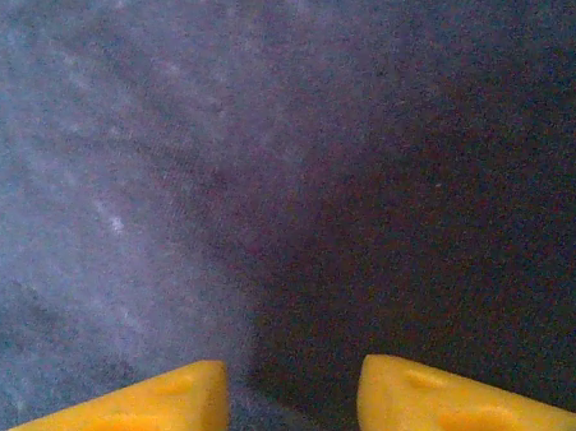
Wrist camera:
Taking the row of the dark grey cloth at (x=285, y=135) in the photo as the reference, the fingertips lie below it.
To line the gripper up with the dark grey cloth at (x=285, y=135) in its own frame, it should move 0.1 inches to the left and 1.6 inches up.
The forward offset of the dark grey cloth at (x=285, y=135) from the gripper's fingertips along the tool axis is 1.0 inches.
